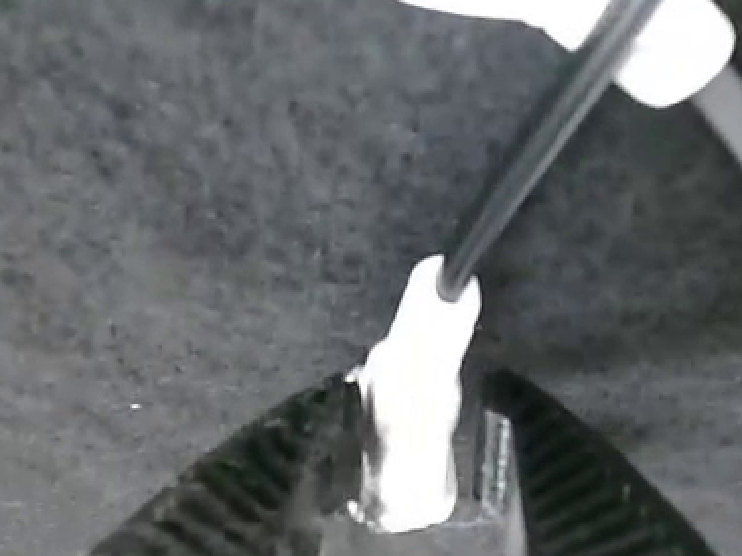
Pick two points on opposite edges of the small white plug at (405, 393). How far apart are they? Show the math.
True size: about 1.5 cm
Edge pixels: (358, 388), (460, 400)
Size in the image = sqrt((460 - 358)^2 + (400 - 388)^2) = 103 px
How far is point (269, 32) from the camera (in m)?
0.087
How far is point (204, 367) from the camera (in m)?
0.137
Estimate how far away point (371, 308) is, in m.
0.121
